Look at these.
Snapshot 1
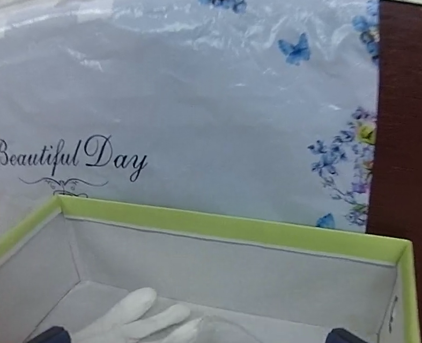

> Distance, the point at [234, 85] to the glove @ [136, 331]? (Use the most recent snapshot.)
7.5 inches
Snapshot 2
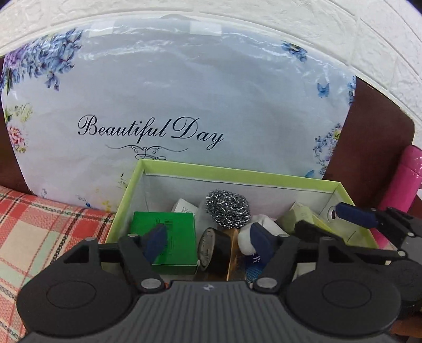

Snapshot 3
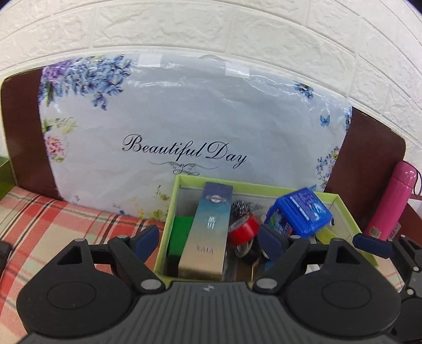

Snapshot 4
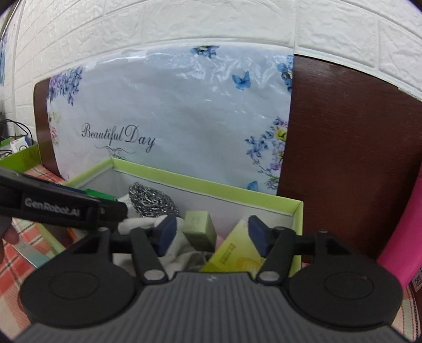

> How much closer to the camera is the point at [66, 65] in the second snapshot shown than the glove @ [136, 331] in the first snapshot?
5.3 inches
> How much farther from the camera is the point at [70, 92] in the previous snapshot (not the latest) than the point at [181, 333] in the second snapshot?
6.7 inches
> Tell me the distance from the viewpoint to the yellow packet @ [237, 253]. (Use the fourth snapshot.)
5.8 inches
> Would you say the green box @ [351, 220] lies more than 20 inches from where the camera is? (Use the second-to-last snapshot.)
no
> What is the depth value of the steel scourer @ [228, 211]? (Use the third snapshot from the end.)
7.8 inches
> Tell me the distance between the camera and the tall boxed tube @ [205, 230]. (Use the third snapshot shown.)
7.8 inches
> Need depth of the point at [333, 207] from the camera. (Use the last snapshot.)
7.6 inches
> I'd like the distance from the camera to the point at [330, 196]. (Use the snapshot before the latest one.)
11.5 inches
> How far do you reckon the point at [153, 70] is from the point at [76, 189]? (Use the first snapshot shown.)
4.9 inches
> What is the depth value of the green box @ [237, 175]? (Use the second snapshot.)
9.1 inches
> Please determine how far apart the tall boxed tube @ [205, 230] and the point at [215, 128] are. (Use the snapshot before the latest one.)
5.0 inches
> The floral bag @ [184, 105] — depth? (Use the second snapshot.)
7.5 inches
